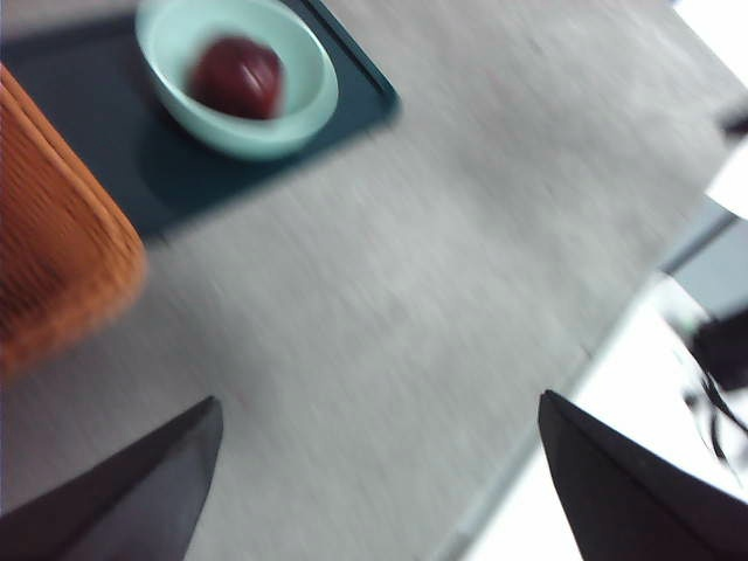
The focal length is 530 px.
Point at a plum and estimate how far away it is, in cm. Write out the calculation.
Position in the image: (236, 78)
Edge pixels: (198, 59), (281, 96)
Apparent span = sqrt((281 - 198)**2 + (96 - 59)**2) = 91 px
Real span ~ 5.9 cm
Distance from the camera = focal length * real span / apparent span = 530 * 5.9 / 91 = 34.4 cm
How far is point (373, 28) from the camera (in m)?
0.503
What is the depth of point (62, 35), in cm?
36.5
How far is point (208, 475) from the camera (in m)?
0.113
